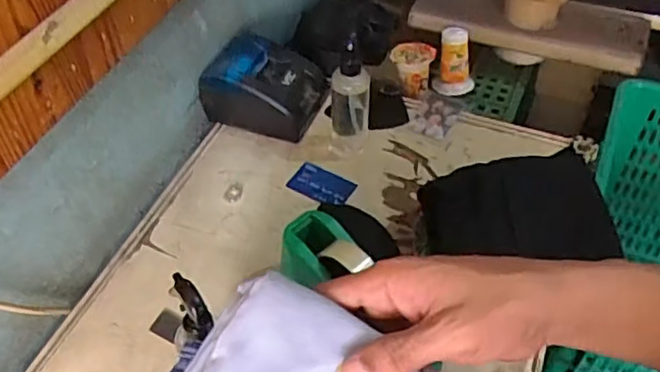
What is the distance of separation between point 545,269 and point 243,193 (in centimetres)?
55.5

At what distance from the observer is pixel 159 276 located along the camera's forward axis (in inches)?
29.27

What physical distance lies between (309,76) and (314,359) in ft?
2.107

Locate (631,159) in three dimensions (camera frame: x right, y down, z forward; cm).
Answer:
(50.6, -4.4, 107.5)

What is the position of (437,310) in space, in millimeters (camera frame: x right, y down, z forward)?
(54, 63, 323)

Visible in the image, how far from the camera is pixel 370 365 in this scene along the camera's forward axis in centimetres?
31.2

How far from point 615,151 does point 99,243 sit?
814 millimetres

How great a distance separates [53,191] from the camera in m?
0.681

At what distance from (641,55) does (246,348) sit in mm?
898

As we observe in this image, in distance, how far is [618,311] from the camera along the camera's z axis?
1.113 feet

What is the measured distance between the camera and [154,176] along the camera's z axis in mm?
876

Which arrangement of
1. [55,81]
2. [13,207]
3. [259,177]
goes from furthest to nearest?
[259,177] → [13,207] → [55,81]

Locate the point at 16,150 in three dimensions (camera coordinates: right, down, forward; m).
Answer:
(-0.259, -0.029, 0.521)

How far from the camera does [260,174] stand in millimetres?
868

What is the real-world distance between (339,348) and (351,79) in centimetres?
51.4

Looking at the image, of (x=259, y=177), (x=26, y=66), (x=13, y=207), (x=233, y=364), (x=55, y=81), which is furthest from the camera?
(x=259, y=177)

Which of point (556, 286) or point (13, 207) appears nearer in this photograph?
point (556, 286)

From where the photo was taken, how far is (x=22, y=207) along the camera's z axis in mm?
640

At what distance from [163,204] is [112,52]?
280 millimetres

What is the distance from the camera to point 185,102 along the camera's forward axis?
902 millimetres

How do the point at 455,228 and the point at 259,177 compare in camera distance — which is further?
the point at 259,177

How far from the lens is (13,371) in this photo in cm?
68.6

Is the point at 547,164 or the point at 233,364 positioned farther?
the point at 547,164
